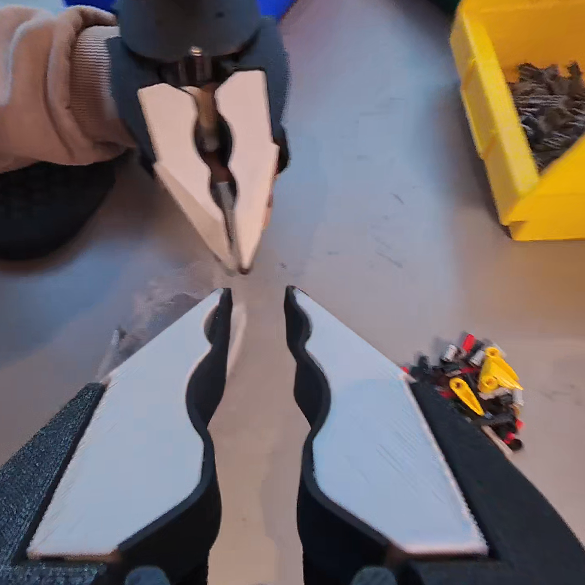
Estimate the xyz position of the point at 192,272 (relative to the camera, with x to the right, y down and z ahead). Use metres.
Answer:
(-0.074, -0.012, 0.313)

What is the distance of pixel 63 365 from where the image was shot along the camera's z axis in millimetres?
274

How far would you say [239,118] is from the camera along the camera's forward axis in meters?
0.23

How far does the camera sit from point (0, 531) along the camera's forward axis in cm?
5.9

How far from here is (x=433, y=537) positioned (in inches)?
2.47

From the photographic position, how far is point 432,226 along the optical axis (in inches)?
13.01

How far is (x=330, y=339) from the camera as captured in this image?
110mm

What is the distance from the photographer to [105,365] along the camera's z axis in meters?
0.27

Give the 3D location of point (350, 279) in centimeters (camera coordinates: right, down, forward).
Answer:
(3.7, -0.6, 30.7)

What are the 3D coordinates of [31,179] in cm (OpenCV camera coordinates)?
(-20.3, -8.3, 33.6)

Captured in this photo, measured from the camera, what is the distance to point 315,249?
322 mm

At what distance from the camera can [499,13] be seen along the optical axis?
384 mm
